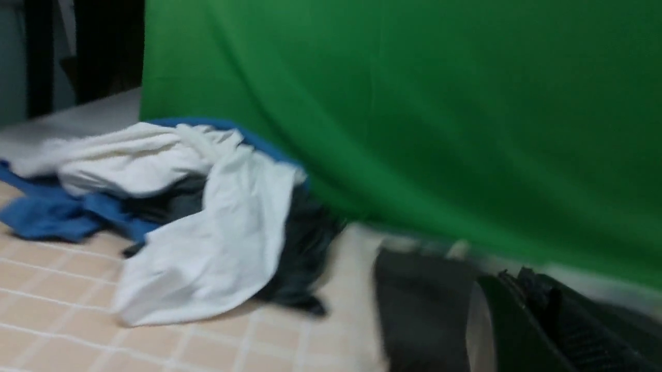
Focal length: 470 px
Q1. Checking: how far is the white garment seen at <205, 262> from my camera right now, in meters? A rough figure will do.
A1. ~0.44 m

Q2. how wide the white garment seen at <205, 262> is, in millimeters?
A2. ~109 mm

